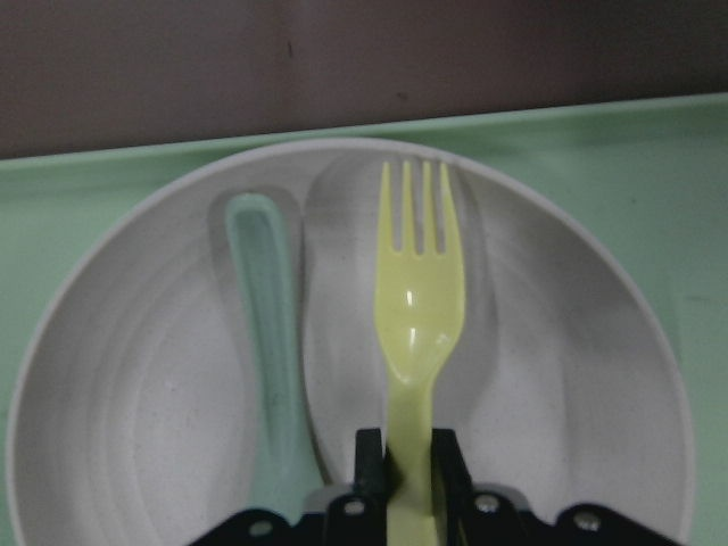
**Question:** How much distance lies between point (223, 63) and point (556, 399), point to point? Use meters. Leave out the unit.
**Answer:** 0.152

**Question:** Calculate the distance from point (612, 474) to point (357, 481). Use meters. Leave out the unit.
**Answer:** 0.091

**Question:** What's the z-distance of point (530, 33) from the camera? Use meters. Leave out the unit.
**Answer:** 0.165

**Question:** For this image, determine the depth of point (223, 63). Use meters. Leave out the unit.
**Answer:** 0.167

